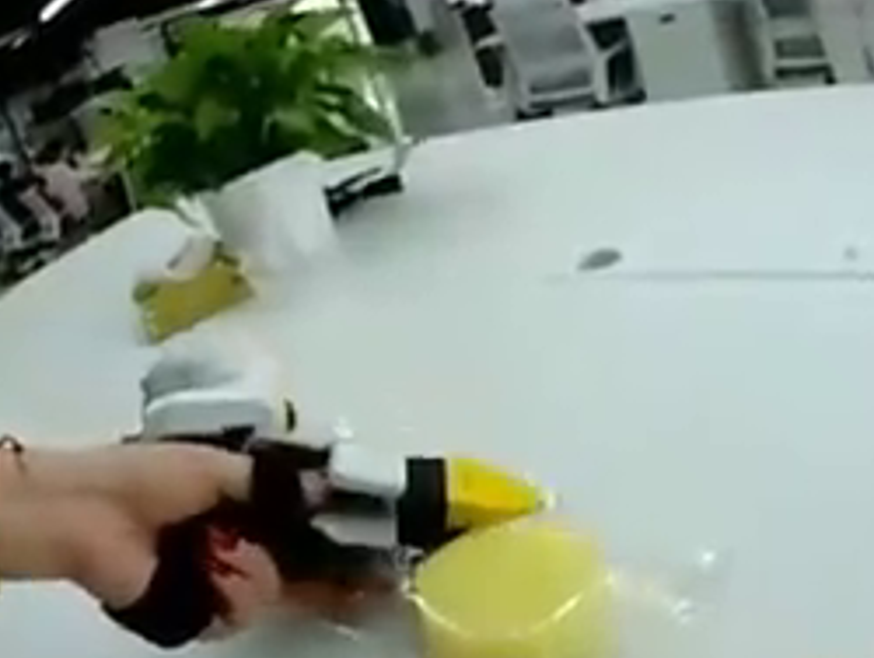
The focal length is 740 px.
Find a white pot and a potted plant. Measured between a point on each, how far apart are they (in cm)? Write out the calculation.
White pot: pixel (270, 218), depth ≈ 85.8 cm
Potted plant: pixel (232, 124), depth ≈ 79.3 cm
Difference across the image ≈ 10.6 cm
Depth difference = 85.8 - 79.3 = 6.5 cm
Total distance = sqrt(difference across the image^2 + depth difference^2) = sqrt(10.6^2 + 6.5^2) = 12.4 cm
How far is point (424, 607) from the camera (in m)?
0.283
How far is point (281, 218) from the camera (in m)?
0.863
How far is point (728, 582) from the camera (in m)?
0.273
